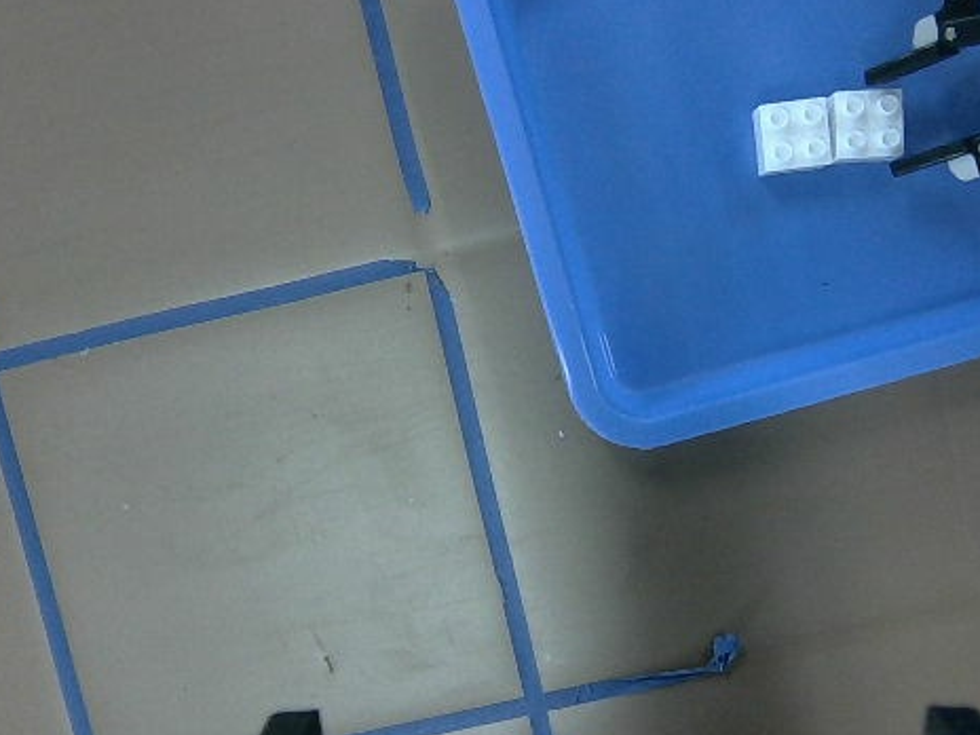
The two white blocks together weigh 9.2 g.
[request] what's the forward distance to the tray @ (505, 68) from the fingertips along the tool axis
Report lengths in millimetres.
[reply] 319
[request] To aim straight at the tray @ (505, 68), how far up or down in the gripper's own frame should the gripper travel, in millimetres?
[reply] up by 162
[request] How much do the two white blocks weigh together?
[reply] Together, the two white blocks weigh 9.2 g.
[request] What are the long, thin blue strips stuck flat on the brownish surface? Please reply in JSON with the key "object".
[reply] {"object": "tape"}
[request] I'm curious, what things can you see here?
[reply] Blue tray, two white blocks, blue tape, black gripper-like fingers
[request] need to line up on the blocks @ (833, 132), how much each way
Report lengths in millimetres.
[reply] right by 120 and up by 135
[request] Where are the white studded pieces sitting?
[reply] In the blue tray, side by side
